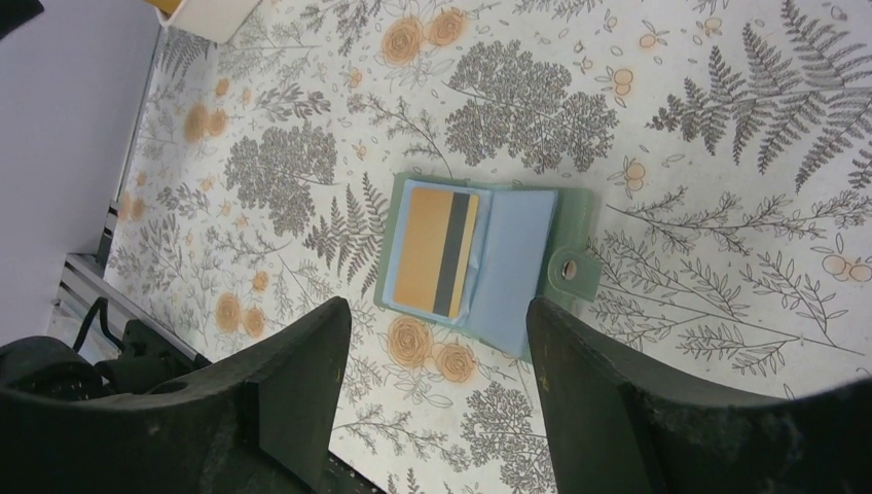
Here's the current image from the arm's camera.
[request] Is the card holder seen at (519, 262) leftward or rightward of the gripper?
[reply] Right.
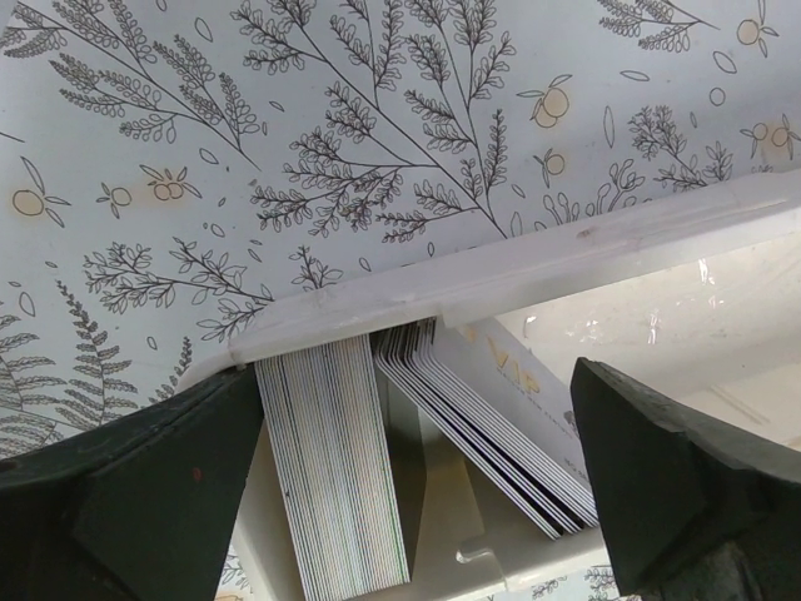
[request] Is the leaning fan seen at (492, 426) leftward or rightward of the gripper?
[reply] Right.
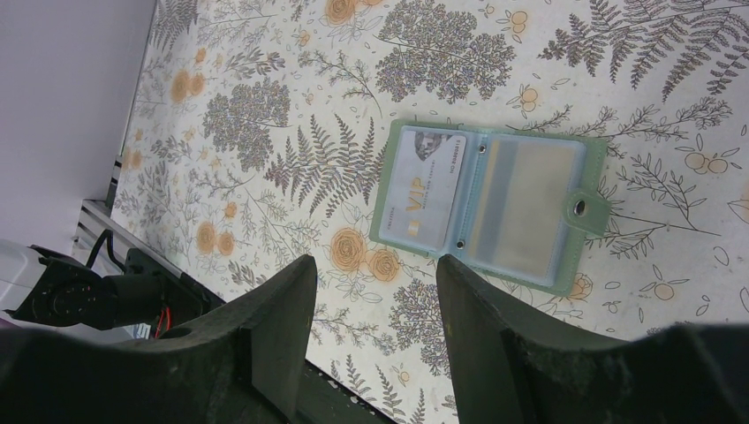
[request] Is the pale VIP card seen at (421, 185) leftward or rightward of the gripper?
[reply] Right.
